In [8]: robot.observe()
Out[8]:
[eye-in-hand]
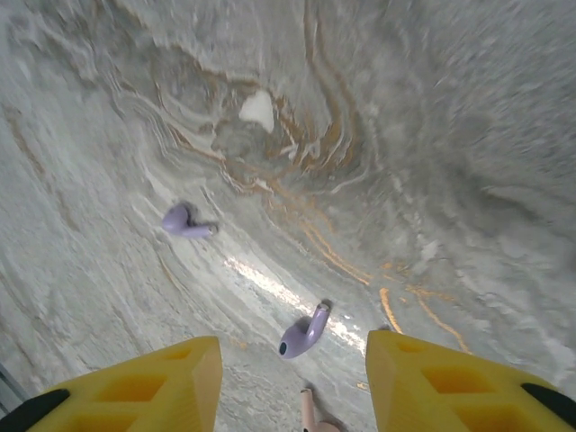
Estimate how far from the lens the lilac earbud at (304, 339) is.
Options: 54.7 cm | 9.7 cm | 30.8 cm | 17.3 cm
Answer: 17.3 cm
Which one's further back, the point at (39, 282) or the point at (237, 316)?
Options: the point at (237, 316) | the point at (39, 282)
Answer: the point at (39, 282)
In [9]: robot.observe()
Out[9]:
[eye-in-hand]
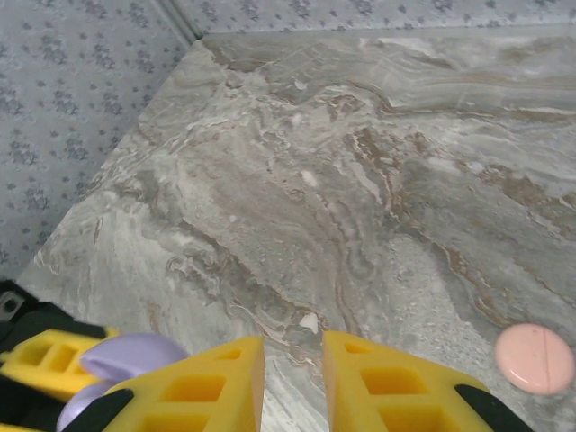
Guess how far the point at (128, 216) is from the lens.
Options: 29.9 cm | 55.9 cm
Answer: 55.9 cm
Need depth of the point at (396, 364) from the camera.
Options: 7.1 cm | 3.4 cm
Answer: 7.1 cm
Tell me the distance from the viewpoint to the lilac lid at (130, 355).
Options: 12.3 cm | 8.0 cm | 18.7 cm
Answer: 12.3 cm
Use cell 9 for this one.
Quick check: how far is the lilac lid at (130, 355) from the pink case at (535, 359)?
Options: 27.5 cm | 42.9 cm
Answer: 27.5 cm
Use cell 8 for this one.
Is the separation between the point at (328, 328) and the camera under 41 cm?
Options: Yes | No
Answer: Yes
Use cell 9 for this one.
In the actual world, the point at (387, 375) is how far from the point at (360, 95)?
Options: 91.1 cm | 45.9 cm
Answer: 45.9 cm
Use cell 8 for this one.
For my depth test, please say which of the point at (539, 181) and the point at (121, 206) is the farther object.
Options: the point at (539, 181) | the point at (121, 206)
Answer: the point at (121, 206)
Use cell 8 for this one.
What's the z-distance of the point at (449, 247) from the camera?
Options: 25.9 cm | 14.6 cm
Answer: 14.6 cm
